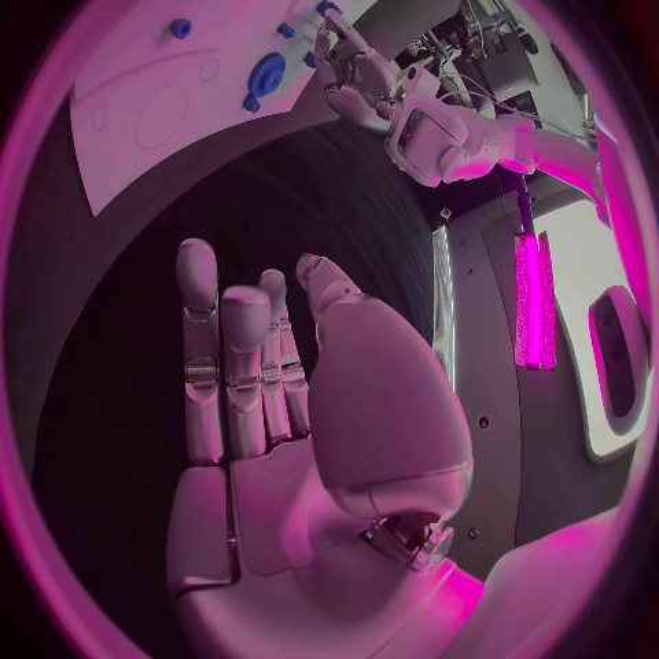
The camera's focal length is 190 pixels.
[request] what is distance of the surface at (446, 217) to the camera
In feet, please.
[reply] 9.1
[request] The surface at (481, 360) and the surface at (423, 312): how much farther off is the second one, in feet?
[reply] 1.2
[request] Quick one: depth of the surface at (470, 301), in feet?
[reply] 5.3
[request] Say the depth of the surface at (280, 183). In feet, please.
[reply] 2.5
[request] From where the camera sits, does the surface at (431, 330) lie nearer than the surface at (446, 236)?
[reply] yes
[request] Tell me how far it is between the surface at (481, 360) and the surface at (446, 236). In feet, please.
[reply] 7.0
